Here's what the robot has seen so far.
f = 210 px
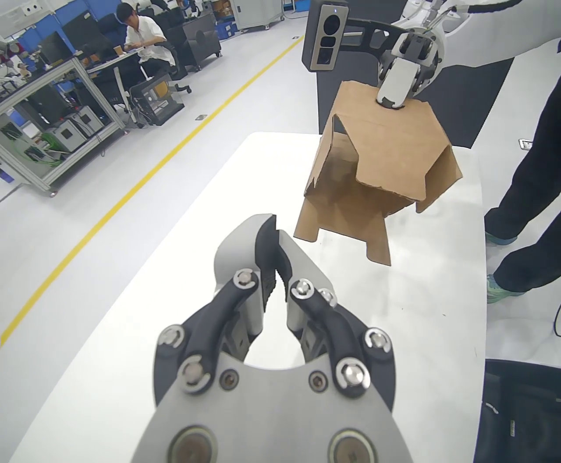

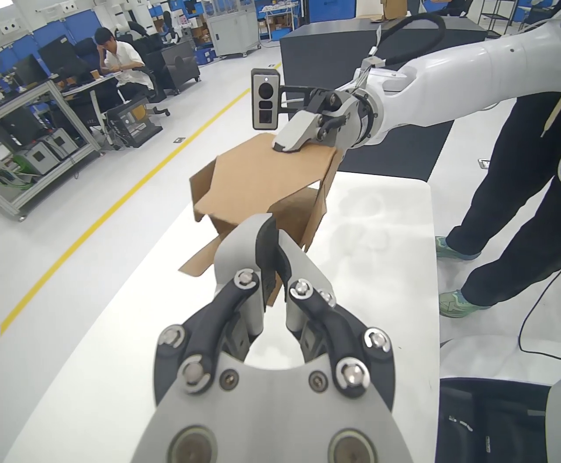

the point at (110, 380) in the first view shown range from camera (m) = 0.33
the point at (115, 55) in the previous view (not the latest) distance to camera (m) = 2.13
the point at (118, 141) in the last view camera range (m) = 2.58
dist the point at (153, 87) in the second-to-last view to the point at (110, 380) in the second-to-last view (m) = 3.11
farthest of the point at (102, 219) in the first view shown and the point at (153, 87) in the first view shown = point at (153, 87) in the first view shown
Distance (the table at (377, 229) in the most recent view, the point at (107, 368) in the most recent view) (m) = 0.58
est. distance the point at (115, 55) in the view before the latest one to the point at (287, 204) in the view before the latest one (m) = 3.11
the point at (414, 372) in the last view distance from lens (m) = 0.28
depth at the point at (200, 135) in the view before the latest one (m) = 2.14
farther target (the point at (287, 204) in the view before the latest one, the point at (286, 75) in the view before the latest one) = point at (286, 75) in the view before the latest one
